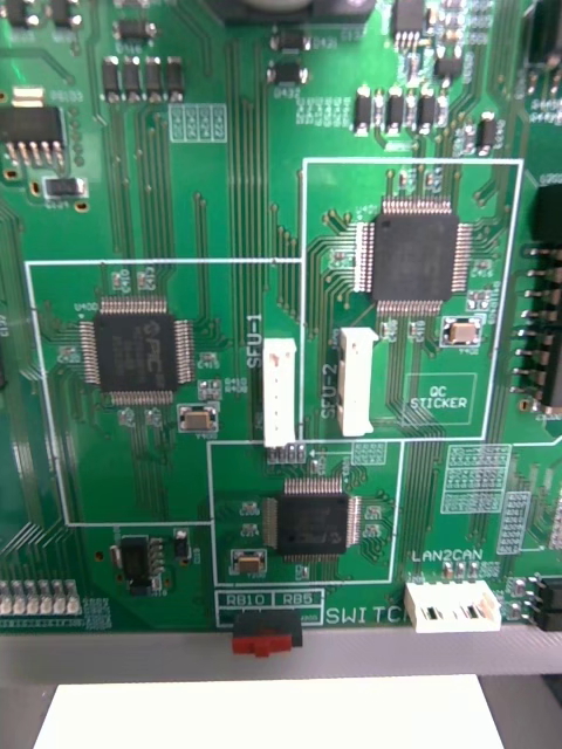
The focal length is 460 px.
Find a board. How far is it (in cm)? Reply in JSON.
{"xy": [324, 316], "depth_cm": 5.7}
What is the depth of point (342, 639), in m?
0.07
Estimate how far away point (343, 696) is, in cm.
23.7
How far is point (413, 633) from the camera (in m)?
0.07
